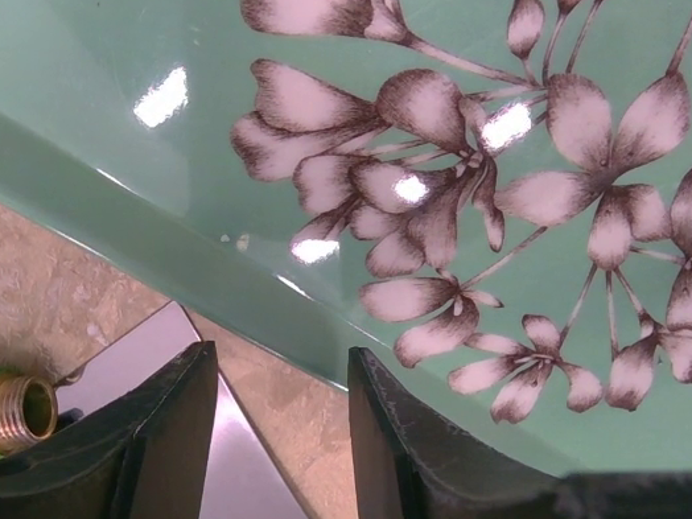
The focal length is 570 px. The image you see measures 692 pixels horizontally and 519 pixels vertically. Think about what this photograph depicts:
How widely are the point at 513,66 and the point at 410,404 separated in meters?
0.08

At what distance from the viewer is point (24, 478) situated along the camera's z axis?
0.06 metres

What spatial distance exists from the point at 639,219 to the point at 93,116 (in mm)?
142

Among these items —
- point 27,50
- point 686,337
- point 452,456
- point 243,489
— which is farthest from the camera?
point 243,489

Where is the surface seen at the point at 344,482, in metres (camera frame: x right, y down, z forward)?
(-0.001, 0.081, 0.205)

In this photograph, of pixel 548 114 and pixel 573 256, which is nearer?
pixel 548 114

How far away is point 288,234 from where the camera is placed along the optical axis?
15.1 centimetres

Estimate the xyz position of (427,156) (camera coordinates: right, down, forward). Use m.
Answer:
(0.020, -0.025, 0.142)

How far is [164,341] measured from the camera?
0.17 m

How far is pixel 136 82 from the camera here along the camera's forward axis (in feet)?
0.42

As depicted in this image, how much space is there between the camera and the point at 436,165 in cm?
14.4

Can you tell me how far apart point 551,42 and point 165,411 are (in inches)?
4.44

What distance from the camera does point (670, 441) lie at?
0.657 feet

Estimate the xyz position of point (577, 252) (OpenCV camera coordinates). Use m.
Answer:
(0.063, -0.002, 0.159)

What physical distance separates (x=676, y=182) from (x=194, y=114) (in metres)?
0.12

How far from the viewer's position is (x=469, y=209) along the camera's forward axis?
0.493 feet

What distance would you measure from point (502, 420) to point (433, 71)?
0.384 ft

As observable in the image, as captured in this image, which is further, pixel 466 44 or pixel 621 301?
pixel 621 301

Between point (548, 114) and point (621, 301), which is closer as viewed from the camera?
point (548, 114)

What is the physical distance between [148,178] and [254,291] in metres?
0.04

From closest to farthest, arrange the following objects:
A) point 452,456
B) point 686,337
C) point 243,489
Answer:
point 452,456 < point 686,337 < point 243,489

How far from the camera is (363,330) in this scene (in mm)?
168

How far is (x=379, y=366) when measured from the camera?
12.3cm
